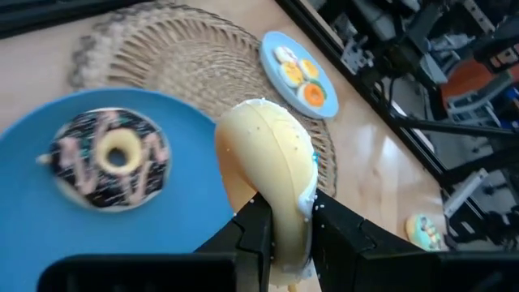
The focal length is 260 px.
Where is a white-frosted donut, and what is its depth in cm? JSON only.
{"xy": [268, 163], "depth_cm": 8.7}
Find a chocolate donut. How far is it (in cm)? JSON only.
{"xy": [109, 158], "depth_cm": 19.9}
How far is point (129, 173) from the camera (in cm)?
19.5
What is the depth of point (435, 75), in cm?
103.1
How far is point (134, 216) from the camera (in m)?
0.209
